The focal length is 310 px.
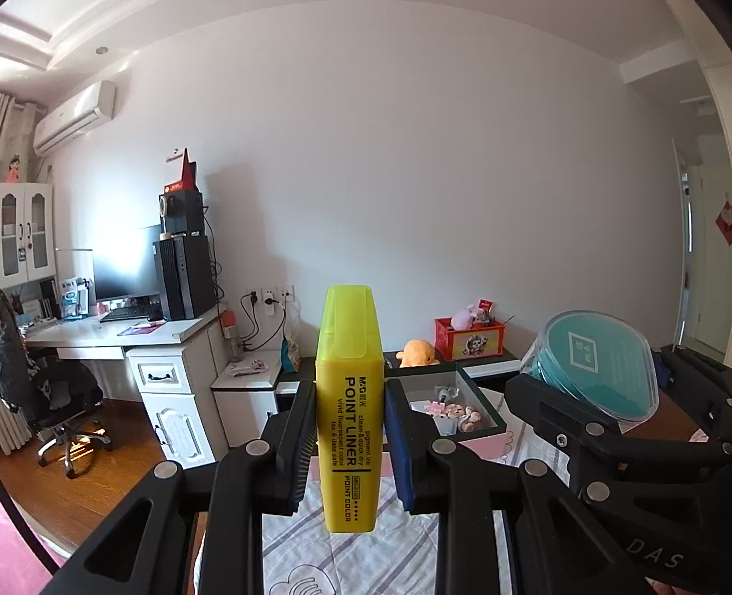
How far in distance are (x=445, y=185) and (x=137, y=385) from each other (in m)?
1.779

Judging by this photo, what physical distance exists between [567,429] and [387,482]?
0.350m

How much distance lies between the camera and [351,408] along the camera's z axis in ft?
0.355

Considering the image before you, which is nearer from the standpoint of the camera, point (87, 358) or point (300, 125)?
point (87, 358)

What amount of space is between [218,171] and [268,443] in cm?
169.0

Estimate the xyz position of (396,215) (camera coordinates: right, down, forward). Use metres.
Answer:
(0.157, -0.421, 1.538)

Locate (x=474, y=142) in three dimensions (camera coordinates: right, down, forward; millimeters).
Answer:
(618, -871, 1504)

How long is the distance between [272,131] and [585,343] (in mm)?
1680

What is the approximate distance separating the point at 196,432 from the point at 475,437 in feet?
3.910

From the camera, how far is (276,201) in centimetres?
147.0

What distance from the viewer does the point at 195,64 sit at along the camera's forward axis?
1.262 m

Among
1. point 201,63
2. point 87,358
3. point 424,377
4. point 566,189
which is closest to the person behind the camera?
point 424,377

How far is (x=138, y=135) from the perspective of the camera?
4.287ft

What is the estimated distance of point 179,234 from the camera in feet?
3.867

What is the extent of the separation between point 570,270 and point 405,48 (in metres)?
1.703

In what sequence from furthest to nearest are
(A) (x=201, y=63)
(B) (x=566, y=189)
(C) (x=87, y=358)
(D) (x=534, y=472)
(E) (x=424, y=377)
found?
(B) (x=566, y=189) > (A) (x=201, y=63) > (C) (x=87, y=358) > (E) (x=424, y=377) > (D) (x=534, y=472)

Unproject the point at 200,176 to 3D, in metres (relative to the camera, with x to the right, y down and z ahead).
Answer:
(-0.885, -0.670, 1.404)

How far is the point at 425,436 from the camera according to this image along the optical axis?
0.089 m

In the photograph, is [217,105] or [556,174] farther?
[556,174]

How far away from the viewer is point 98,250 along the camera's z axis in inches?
49.12

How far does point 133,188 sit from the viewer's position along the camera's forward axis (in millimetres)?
1364

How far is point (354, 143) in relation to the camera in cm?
145.9

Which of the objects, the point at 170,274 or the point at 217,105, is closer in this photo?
the point at 170,274
